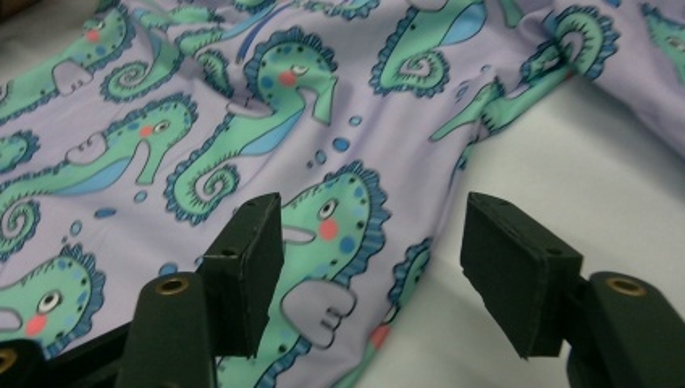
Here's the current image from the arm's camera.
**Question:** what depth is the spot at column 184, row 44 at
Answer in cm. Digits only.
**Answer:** 21

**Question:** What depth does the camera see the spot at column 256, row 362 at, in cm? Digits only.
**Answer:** 11

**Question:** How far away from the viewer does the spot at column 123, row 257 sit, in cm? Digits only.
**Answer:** 14

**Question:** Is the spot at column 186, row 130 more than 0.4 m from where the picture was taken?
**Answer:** no

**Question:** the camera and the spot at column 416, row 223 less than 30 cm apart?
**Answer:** yes

